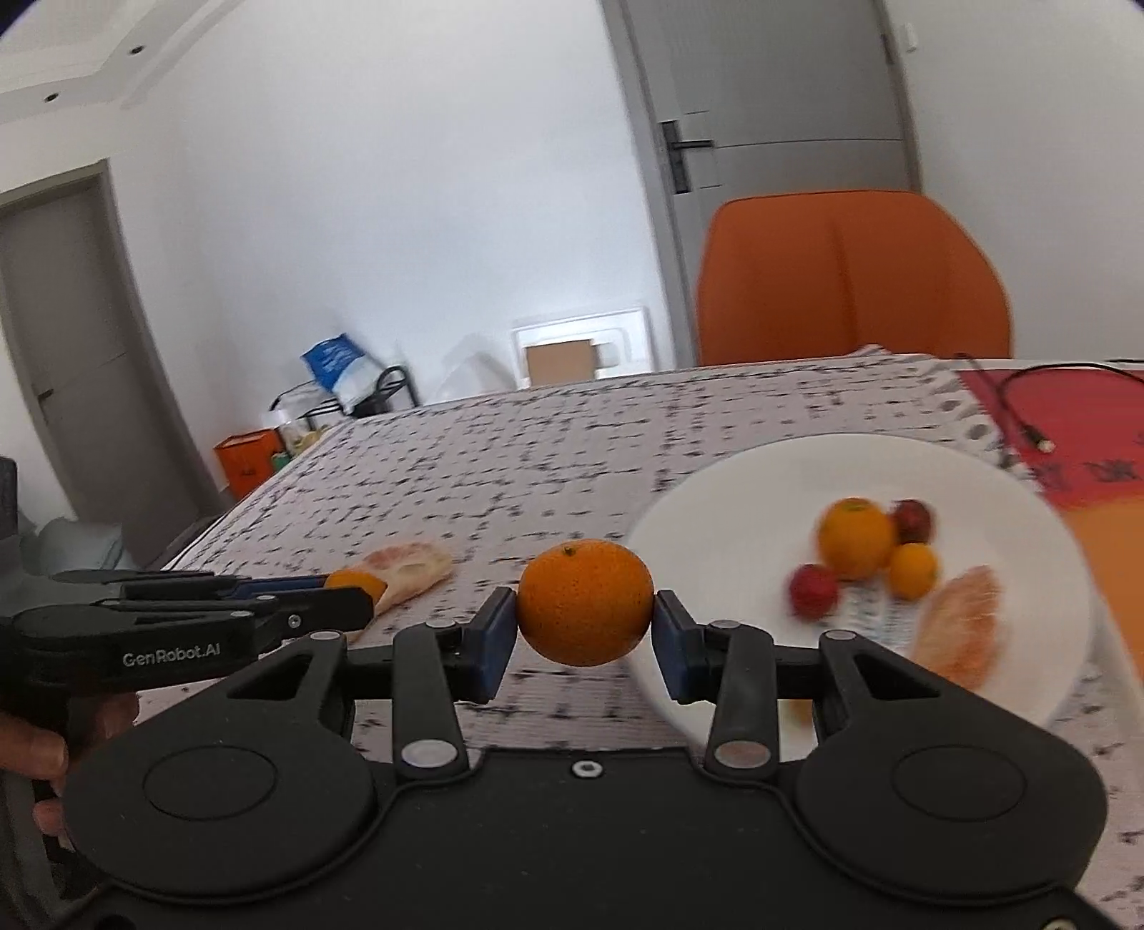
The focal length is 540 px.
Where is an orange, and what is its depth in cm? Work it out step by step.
Position in the image: (585, 592)
Endpoints: (516, 603), (652, 603)
Apparent span = 652 − 516 = 136 px
True span ≈ 3.3 cm
Depth = focal length × true span / apparent span = 540 × 3.3 / 136 = 13.1 cm
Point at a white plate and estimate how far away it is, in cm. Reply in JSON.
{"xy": [724, 537], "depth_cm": 25.4}
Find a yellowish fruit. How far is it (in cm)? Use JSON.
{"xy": [915, 569], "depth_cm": 19.3}
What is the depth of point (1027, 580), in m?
0.167
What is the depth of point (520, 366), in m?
1.833
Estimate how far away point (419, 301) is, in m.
1.845
